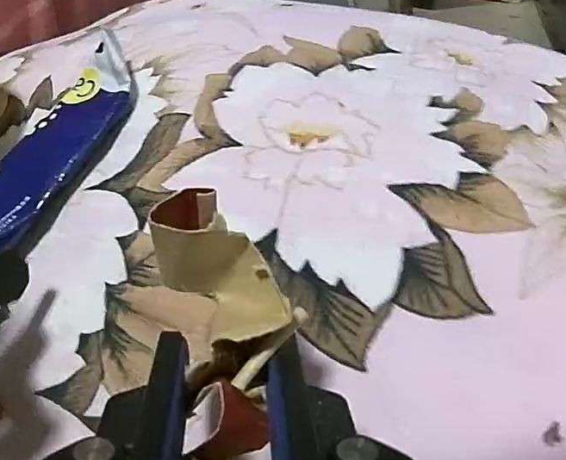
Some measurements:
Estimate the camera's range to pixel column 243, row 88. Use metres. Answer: approximately 0.204 metres
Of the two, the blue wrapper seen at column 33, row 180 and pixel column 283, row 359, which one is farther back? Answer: the blue wrapper seen at column 33, row 180
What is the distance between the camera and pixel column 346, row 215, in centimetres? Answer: approximately 16.2 centimetres
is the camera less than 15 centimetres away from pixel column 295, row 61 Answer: nope
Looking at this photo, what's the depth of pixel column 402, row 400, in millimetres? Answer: approximately 127 millimetres
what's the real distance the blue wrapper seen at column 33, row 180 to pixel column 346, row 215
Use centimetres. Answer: approximately 13.0 centimetres
